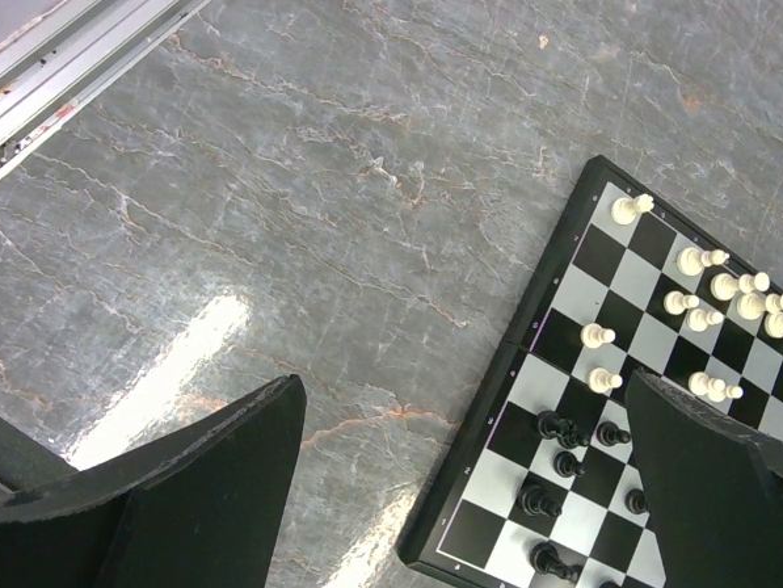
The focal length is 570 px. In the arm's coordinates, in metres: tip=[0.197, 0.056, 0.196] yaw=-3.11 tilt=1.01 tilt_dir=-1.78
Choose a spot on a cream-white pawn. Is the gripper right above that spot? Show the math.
Cream-white pawn: pixel (697, 259)
Spot straight below the gripper: (352, 375)
Offset right in the image: about 0.230 m
Offset up in the image: about 0.078 m
Image right, in the arm's axes = (cos(yaw), sin(yaw)) = (cos(-3.11), sin(-3.11)) = (-1.000, -0.032)
Image up, in the arm's axes = (-sin(yaw), cos(yaw)) = (0.032, -1.000)
Move = offset right * image right + offset up * image up = 0.230 * (-1.000, -0.032) + 0.078 * (0.032, -1.000) = (-0.228, -0.085) m
New position = tip + move = (0.197, 0.056) + (-0.228, -0.085) = (-0.031, -0.029) m
Length of the move = sqrt((-0.228)^2 + (-0.085)^2) = 0.243 m
Lined up (within 0.02 m)? 0.243 >= 0.02, so no
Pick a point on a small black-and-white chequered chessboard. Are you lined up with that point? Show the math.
Small black-and-white chequered chessboard: pixel (607, 274)
Spot straight below the gripper: (352, 375)
Offset right in the image: about 0.163 m
Offset up in the image: about 0.065 m
Image right, in the arm's axes = (cos(yaw), sin(yaw)) = (cos(-3.11), sin(-3.11)) = (-1.000, -0.032)
Image up, in the arm's axes = (-sin(yaw), cos(yaw)) = (0.032, -1.000)
Move = offset right * image right + offset up * image up = 0.163 * (-1.000, -0.032) + 0.065 * (0.032, -1.000) = (-0.161, -0.070) m
New position = tip + move = (0.197, 0.056) + (-0.161, -0.070) = (0.036, -0.014) m
Length of the move = sqrt((-0.161)^2 + (-0.070)^2) = 0.176 m
Lined up (within 0.02 m)? 0.176 >= 0.02, so no
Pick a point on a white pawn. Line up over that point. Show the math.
White pawn: pixel (627, 209)
Spot straight below the gripper: (352, 375)
Offset right in the image: about 0.177 m
Offset up in the image: about 0.109 m
Image right, in the arm's axes = (cos(yaw), sin(yaw)) = (cos(-3.11), sin(-3.11)) = (-1.000, -0.032)
Image up, in the arm's axes = (-sin(yaw), cos(yaw)) = (0.032, -1.000)
Move = offset right * image right + offset up * image up = 0.177 * (-1.000, -0.032) + 0.109 * (0.032, -1.000) = (-0.174, -0.115) m
New position = tip + move = (0.197, 0.056) + (-0.174, -0.115) = (0.023, -0.059) m
Length of the move = sqrt((-0.174)^2 + (-0.115)^2) = 0.209 m
Lined up before the move (within 0.02 m)? 0.209 >= 0.02, so no
